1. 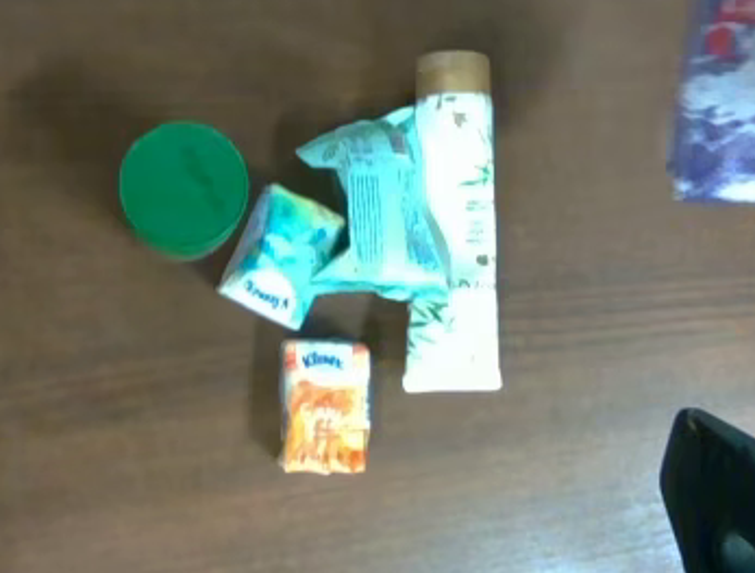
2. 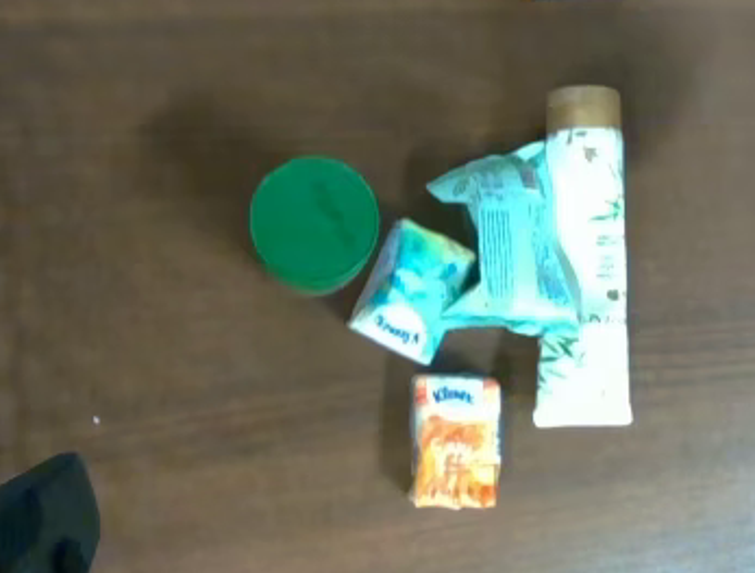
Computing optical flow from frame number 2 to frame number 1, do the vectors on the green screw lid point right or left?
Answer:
Left
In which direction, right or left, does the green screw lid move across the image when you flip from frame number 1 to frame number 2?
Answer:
Right
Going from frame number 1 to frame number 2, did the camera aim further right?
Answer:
No
